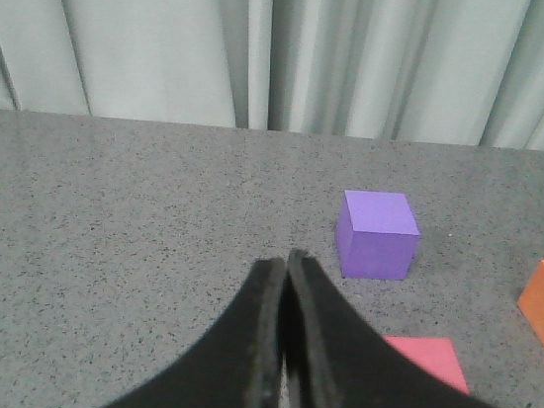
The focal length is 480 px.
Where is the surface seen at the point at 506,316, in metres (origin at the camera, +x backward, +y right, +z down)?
(-0.445, 0.214, 0.102)

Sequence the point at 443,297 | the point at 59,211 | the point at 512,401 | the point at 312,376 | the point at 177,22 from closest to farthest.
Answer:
the point at 312,376 < the point at 512,401 < the point at 443,297 < the point at 59,211 < the point at 177,22

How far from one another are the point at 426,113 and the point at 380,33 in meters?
0.144

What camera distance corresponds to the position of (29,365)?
0.375 meters

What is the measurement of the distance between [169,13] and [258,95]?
152 mm

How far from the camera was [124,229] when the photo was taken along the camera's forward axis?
0.496 meters

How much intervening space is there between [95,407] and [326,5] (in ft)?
1.602

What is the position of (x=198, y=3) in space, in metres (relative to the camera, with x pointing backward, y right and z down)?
(-0.576, -0.089, -0.241)

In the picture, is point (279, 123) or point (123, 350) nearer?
point (123, 350)

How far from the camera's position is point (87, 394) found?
0.361 meters

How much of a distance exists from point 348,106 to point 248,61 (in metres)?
0.159

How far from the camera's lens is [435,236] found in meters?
0.525

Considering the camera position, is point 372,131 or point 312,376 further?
point 372,131

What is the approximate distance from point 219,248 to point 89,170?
19.8cm

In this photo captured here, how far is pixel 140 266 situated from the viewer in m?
0.460

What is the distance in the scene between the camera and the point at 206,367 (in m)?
0.071

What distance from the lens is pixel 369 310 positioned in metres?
0.439

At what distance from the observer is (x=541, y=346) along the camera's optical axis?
42.3 cm

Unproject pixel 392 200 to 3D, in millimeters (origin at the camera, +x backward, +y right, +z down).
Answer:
(-470, 117, -4)

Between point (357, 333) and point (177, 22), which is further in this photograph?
point (177, 22)

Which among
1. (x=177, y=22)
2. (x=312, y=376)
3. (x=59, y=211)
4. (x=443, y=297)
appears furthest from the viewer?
(x=177, y=22)

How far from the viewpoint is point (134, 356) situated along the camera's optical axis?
0.387 meters

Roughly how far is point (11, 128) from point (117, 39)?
17.7 cm
